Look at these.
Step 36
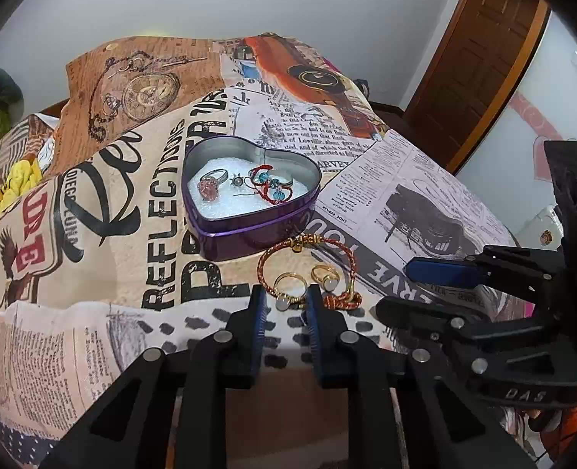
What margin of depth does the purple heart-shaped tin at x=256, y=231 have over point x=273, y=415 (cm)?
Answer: Around 5.2 centimetres
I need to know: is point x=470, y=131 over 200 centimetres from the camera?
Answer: Nope
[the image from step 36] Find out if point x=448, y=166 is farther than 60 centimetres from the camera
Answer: Yep
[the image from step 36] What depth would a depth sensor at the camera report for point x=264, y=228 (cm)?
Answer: Around 13.6 centimetres
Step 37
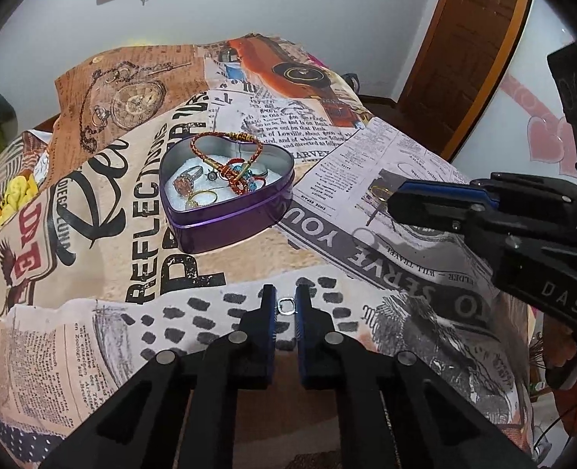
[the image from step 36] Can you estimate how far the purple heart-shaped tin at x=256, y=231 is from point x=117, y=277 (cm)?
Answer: Around 10.3 centimetres
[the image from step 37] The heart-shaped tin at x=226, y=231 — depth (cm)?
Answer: Around 13.7 centimetres
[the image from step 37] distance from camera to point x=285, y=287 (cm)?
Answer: Around 13.1 centimetres
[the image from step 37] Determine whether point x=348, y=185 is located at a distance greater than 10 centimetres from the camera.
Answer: Yep
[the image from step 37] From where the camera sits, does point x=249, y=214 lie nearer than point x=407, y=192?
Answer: Nope
